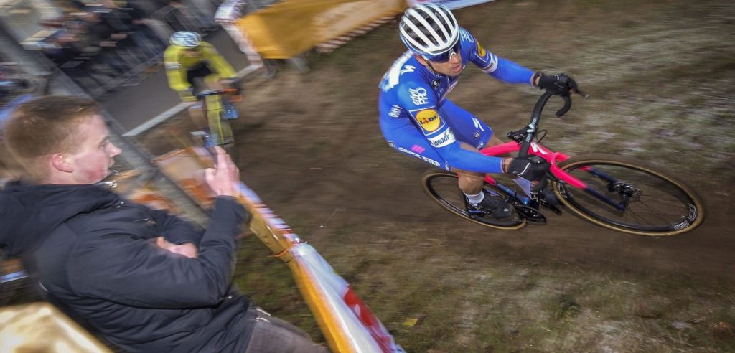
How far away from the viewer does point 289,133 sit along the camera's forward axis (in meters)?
8.23

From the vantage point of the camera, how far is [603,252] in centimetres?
443

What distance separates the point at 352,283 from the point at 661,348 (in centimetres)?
298

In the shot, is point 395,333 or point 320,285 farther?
point 395,333

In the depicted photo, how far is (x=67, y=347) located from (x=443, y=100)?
3748mm

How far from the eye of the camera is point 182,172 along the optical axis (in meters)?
5.32

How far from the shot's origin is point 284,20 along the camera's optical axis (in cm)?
930

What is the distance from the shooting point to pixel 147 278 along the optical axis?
185cm

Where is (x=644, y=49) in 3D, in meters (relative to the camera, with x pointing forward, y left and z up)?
(7.01, -4.40, 2.01)

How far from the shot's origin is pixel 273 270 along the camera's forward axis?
5.57 metres

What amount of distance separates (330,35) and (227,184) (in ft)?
26.5

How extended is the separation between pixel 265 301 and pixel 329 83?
516cm

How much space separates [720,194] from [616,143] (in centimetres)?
130

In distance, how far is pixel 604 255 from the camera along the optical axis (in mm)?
4398

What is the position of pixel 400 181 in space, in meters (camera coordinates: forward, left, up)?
(6.32, -0.48, -0.08)

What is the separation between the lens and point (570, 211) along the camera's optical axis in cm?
459

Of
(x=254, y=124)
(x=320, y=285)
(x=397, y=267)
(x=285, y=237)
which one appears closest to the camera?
(x=320, y=285)

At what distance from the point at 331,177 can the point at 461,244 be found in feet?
8.18

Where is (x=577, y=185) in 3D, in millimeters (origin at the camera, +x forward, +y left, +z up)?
(4121, -1962, -84)

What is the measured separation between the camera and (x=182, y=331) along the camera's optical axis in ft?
6.93

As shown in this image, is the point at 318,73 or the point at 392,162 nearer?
the point at 392,162

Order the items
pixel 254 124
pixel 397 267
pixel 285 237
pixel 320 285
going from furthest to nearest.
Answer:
pixel 254 124 > pixel 397 267 > pixel 285 237 > pixel 320 285
